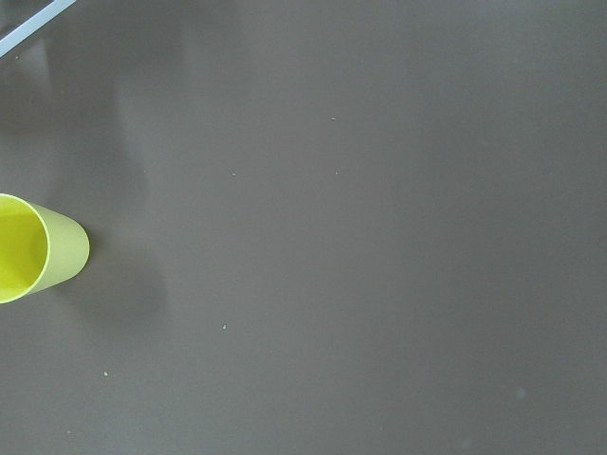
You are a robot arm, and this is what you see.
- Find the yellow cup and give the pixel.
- (28, 248)
